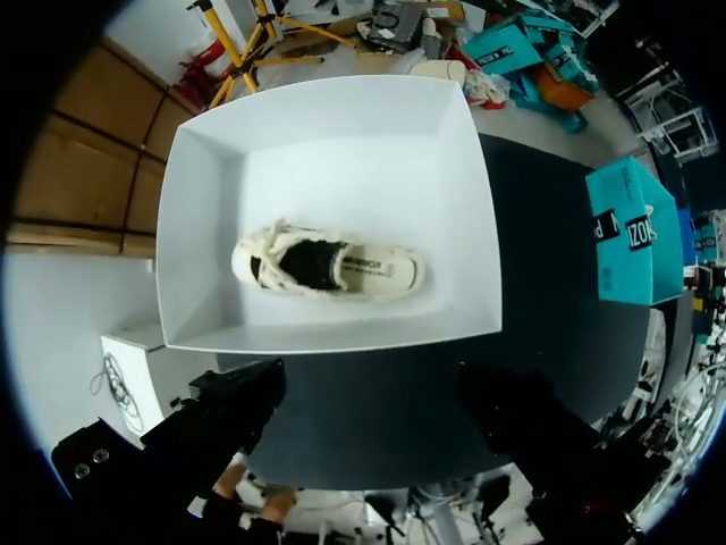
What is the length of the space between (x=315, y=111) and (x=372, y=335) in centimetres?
29.0

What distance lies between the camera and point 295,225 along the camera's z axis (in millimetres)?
337

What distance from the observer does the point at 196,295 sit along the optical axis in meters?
0.28

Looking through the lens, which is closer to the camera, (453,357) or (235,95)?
(453,357)

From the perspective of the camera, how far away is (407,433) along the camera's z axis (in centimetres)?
34.7

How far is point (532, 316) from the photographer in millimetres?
347

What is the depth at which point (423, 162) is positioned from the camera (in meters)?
0.34

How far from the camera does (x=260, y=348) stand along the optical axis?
0.21 metres

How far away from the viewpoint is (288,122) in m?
0.27

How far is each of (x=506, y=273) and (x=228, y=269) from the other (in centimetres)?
44.9

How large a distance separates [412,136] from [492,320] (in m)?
0.30

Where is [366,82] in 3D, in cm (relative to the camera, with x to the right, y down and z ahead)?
(-0.3, -22.2, 20.4)

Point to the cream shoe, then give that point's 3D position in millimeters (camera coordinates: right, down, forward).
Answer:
(326, 266), at (-52, -15, 288)

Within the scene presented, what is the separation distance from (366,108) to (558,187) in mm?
396

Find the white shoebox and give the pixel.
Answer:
[182, 227]

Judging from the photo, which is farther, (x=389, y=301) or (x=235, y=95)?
(x=235, y=95)

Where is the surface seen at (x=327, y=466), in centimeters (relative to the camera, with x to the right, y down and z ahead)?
(-8.0, 35.4, 34.7)

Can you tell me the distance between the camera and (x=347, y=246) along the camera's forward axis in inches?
11.35

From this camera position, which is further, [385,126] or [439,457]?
[439,457]
